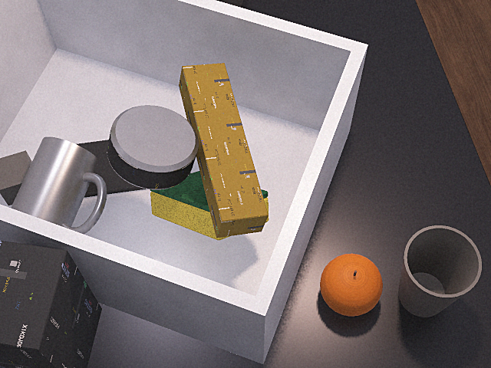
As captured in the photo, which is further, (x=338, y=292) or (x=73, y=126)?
(x=73, y=126)

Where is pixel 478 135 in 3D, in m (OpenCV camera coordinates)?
(0.602, -0.126, 1.960)

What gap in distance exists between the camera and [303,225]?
71.1 centimetres

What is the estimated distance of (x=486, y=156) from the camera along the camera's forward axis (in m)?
1.931

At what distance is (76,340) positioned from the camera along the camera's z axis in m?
0.733

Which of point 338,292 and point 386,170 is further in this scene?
point 386,170

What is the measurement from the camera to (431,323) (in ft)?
2.643

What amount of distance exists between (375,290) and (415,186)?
16.4 cm

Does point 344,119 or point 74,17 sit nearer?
point 344,119

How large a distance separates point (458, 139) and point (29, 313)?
1.762 feet

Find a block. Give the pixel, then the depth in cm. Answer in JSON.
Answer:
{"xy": [13, 175], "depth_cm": 84.3}

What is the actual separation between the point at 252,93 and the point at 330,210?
165 mm

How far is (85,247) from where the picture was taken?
666 mm

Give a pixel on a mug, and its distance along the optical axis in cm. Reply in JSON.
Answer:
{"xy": [60, 185], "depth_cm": 79.5}

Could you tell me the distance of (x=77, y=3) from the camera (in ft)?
2.835

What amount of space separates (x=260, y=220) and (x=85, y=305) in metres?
0.197

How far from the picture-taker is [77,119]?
36.30 inches

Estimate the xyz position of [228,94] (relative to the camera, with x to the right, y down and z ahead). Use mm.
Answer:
(-17, -90, 763)

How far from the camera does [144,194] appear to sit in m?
0.875
